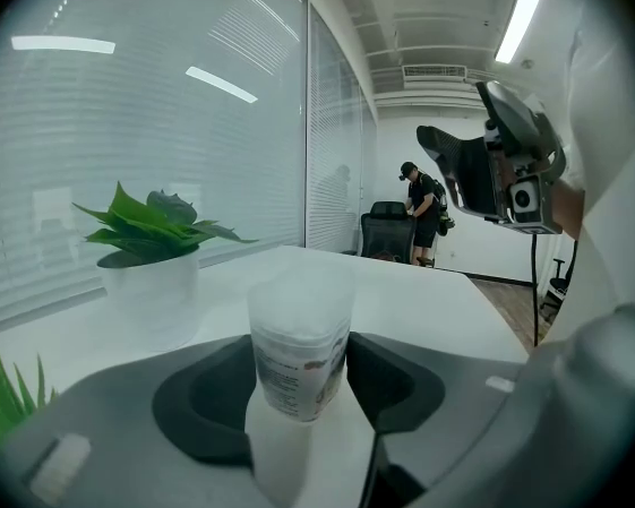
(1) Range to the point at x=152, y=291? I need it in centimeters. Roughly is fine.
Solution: 11 cm.
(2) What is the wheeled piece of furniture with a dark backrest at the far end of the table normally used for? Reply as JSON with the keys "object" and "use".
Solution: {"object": "office chair", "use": "sitting on"}
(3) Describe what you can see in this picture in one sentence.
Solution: My dark gripper jaws are around a translucent plastic cup on a white table, with a green potted plant to the left, another gripper device held up on the right, and a person in dark clothes and a cap standing near an office chair in the background.
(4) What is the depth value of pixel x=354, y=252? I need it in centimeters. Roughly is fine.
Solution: Depth: 140 cm.
